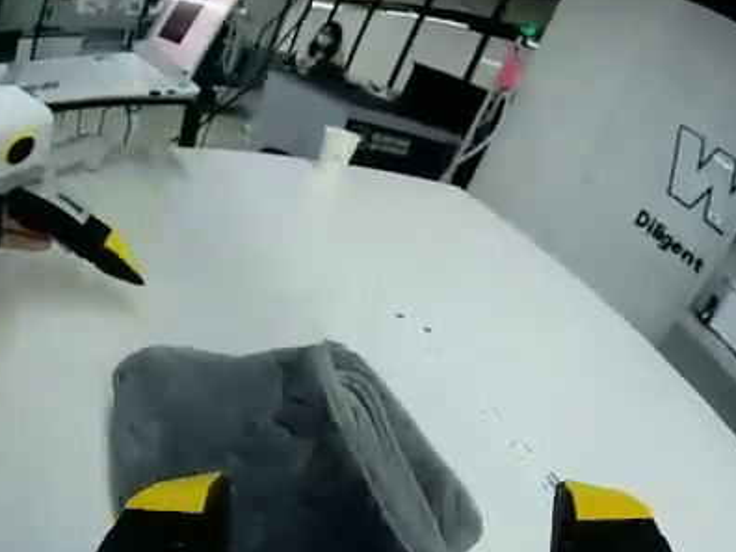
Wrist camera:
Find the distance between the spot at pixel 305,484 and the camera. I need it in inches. It's 6 in away.
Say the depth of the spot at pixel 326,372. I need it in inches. The depth is 8 in.
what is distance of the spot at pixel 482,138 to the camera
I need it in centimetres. The spot at pixel 482,138 sits about 251 cm away.
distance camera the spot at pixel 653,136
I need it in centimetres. I'd say 186 cm.
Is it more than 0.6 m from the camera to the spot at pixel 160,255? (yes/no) no
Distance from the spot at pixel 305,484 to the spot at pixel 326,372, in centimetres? Looks like 6 cm.
